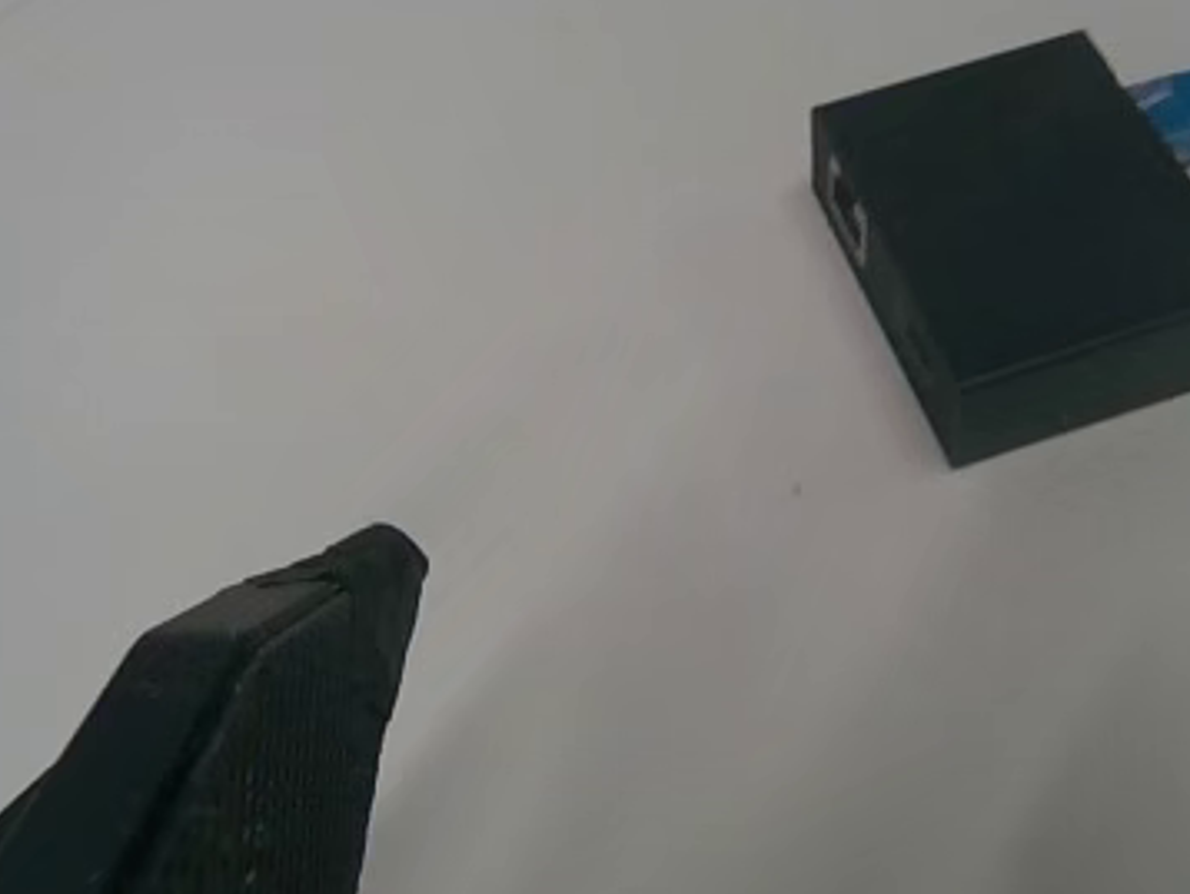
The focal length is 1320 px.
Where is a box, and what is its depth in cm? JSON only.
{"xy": [1032, 240], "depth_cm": 17.1}
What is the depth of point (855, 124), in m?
0.185
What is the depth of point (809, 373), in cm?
18.6
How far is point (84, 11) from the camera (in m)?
0.247
